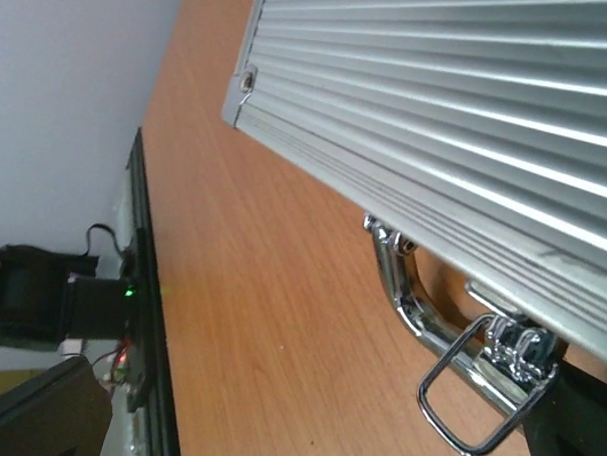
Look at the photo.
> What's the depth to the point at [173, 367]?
Approx. 13.6 inches
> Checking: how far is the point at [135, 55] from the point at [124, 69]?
Approx. 1.0 inches
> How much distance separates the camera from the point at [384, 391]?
Approx. 5.9 inches
